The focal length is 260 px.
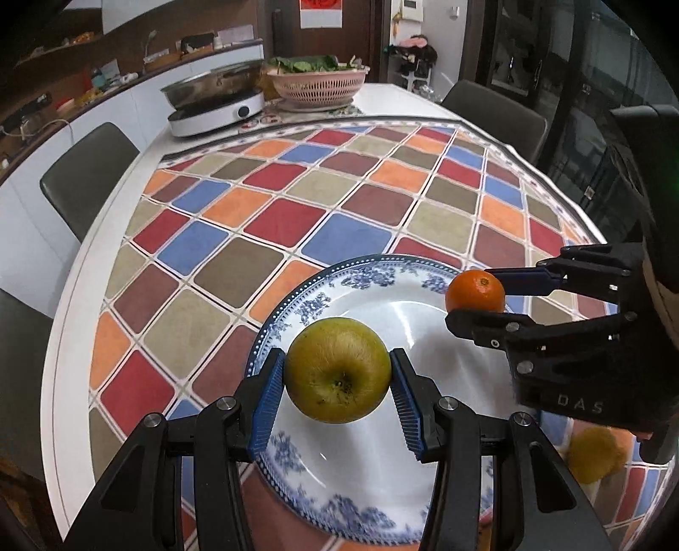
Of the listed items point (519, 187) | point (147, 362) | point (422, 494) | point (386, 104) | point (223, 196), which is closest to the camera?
point (422, 494)

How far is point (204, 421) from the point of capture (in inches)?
2.50

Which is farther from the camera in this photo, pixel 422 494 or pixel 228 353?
pixel 228 353

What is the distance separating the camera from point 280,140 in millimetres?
401

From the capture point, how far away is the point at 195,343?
18.4cm

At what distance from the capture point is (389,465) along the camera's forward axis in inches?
5.21

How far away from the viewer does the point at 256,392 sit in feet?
0.27

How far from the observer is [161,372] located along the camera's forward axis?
168 mm

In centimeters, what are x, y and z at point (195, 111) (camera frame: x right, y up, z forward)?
(-31.2, 39.2, 41.5)

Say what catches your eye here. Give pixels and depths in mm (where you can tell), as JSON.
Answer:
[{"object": "yellow-green apple", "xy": [338, 370], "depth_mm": 94}, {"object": "white worktop", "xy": [63, 347]}, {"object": "white plate", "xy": [424, 321], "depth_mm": 191}, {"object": "white cooker", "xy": [216, 114], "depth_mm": 413}]

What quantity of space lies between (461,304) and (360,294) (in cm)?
8.2

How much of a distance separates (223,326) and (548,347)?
0.21 meters

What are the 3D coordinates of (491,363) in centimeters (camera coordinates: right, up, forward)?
(11.7, -5.7, 16.7)

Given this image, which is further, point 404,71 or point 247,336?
point 404,71

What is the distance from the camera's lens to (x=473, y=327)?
0.410ft

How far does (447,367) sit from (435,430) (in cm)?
11.7

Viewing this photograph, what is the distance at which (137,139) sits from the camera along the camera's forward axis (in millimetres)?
1037

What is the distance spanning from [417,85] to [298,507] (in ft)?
7.24
